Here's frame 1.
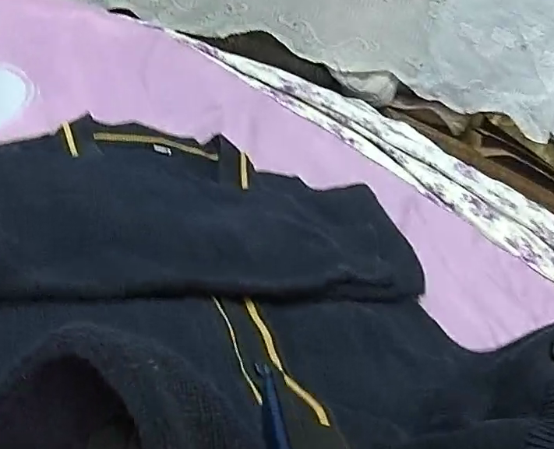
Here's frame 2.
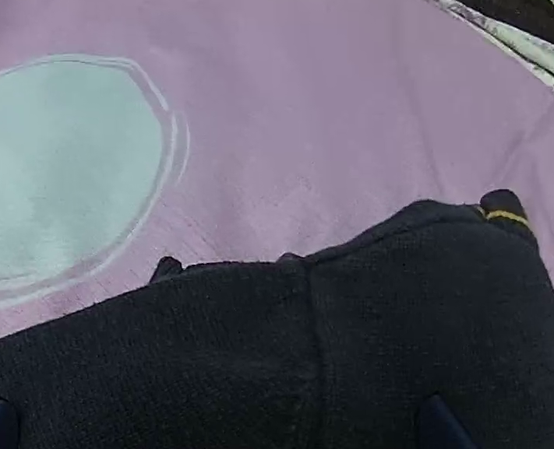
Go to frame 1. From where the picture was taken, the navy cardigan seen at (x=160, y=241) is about 27.0 cm away.
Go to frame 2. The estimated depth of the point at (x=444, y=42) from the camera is 32.9 cm.
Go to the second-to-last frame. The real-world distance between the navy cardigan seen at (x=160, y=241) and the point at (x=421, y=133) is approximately 64.8 cm.
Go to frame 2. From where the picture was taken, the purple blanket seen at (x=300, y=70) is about 26.7 cm away.
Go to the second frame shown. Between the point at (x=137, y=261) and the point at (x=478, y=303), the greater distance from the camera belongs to the point at (x=137, y=261).
